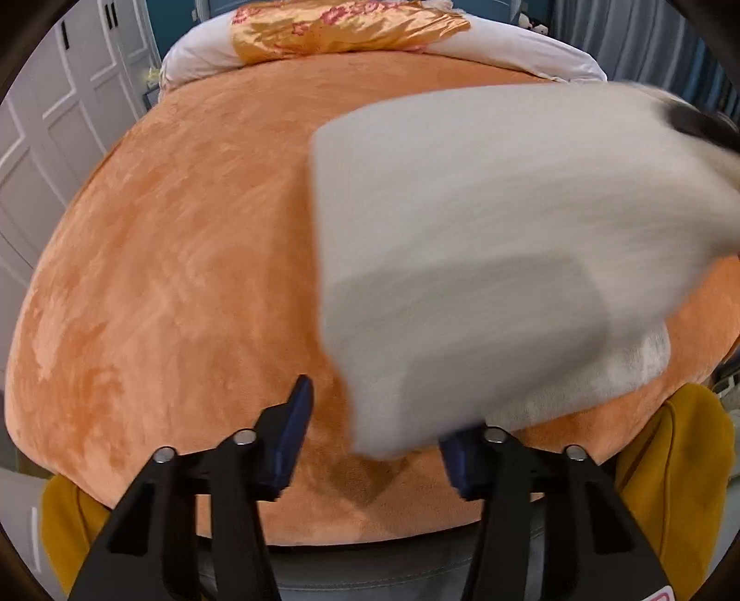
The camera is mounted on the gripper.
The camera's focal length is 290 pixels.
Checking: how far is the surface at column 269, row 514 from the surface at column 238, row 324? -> 12.9 cm
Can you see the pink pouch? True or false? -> false
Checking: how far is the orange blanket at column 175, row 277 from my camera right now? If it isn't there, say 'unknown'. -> 20.3 cm
